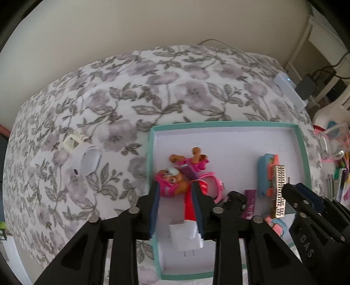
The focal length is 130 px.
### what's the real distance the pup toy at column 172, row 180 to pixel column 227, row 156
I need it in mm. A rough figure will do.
99 millimeters.

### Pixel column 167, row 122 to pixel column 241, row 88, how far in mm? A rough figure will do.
187 millimeters.

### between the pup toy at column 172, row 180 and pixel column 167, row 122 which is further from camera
Pixel column 167, row 122.

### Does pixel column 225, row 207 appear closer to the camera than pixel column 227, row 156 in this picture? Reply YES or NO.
YES.

